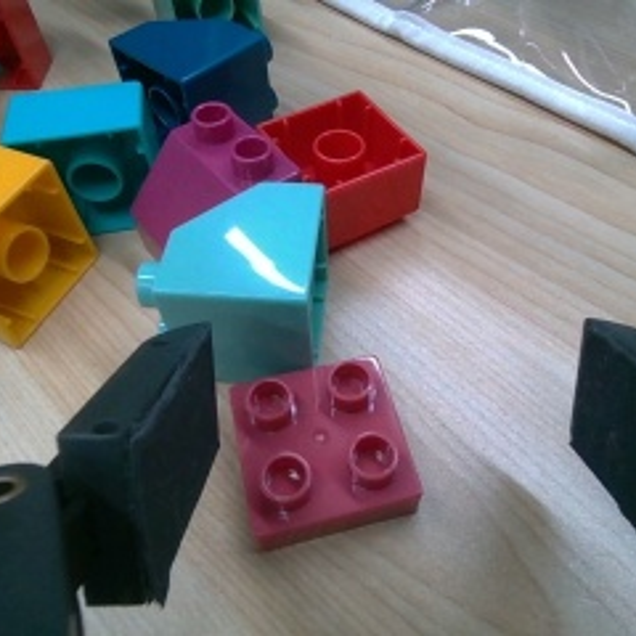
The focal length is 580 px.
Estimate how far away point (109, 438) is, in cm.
6.1
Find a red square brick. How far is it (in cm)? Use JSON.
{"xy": [351, 160], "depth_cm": 14.0}
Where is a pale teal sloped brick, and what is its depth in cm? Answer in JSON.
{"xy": [245, 279], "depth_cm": 10.7}
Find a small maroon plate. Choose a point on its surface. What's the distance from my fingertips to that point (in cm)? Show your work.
Where the fingertips would meet: at (394, 352), depth: about 11.2 cm
Small maroon plate: at (324, 449), depth: about 11.0 cm
Ahead = object depth - fingertip depth = 11.0 - 11.2 = -0.2 cm
Right of the fingertips: about -1.3 cm
Down from the fingertips: about 1.8 cm
Straight-line distance = sqrt(ahead^2 + right^2 + down^2) = sqrt((-0.2)^2 + (-1.3)^2 + 1.8^2) = 2.2 cm
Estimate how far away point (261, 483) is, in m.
0.10
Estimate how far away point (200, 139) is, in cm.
13.3
